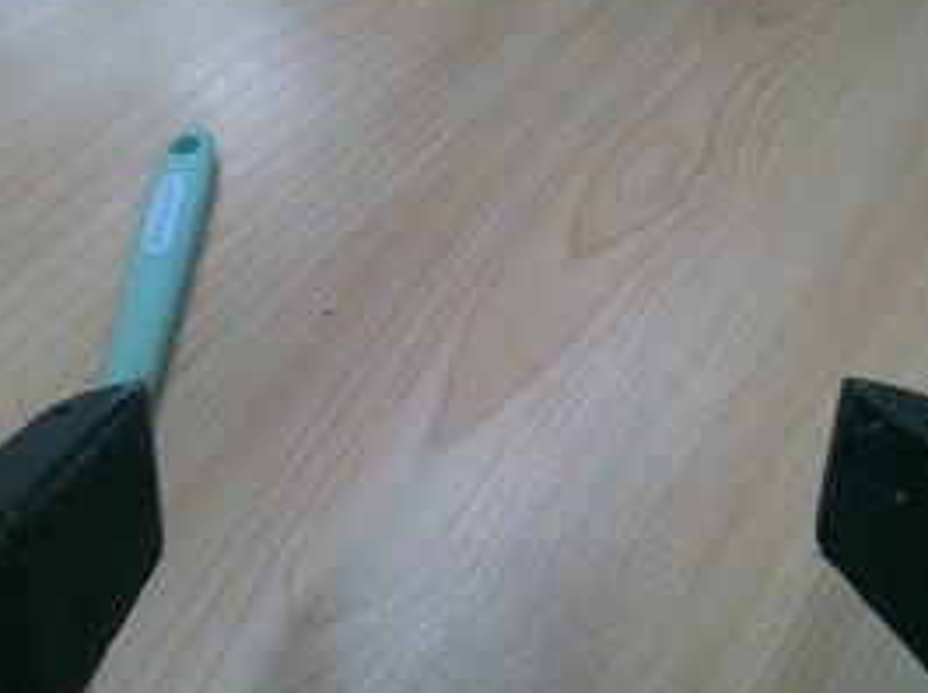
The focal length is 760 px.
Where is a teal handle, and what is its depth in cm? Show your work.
Location: (166, 239)
Edge pixels: (131, 250), (191, 266)
Span in pixels = sqrt((191 - 131)^2 + (266 - 250)^2) = 62 px
Real span ≈ 1.4 cm
Distance = focal length * real span / span in pixels = 760 * 1.4 / 62 = 17.2 cm
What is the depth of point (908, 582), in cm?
7.9
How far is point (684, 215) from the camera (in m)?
0.173
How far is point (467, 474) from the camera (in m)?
0.144
